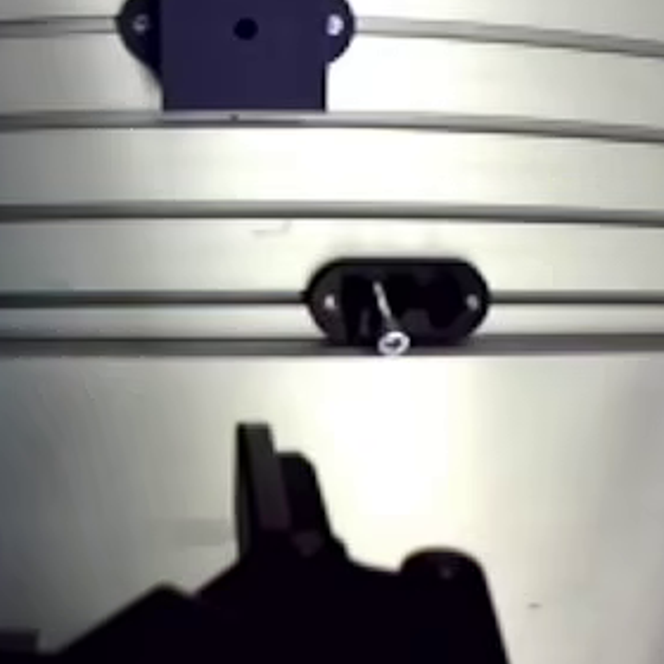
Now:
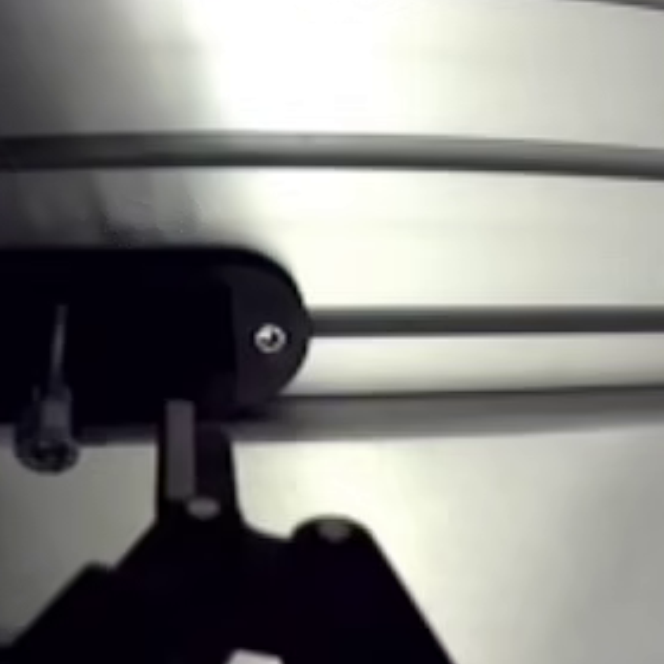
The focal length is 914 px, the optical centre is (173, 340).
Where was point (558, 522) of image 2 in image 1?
[611, 410]
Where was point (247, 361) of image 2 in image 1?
[461, 313]
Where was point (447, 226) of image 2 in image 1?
[553, 250]
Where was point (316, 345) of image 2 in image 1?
[491, 308]
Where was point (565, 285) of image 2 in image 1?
[609, 280]
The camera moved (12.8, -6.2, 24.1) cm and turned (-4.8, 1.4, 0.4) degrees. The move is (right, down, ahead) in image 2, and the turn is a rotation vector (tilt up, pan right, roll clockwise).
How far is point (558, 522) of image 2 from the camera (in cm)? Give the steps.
In image 1: (611, 410)
Lens distortion: too large to triangulate
Estimated depth ≈ 27.5 cm
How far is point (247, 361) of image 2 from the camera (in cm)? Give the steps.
In image 1: (461, 313)
Lens distortion: too large to triangulate
Estimated depth ≈ 24.3 cm
